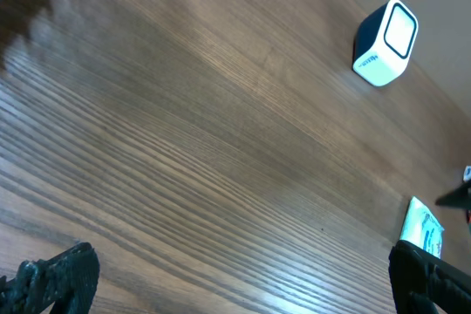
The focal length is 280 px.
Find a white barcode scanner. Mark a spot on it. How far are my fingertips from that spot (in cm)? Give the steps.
Where the fingertips would meet: pixel (242, 257), depth ≈ 9.5 cm
White barcode scanner: pixel (386, 34), depth ≈ 48.4 cm
Ahead = object depth - fingertip depth = 48.4 - 9.5 = 38.9 cm
Right of the fingertips ≈ 24.6 cm
Down from the fingertips ≈ -24.7 cm
Distance = √(ahead² + right² + down²) = √(38.9² + 24.6² + (-24.7)²) = 52.2 cm
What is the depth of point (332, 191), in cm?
41.3
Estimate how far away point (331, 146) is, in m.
0.438
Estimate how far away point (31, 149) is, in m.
0.235
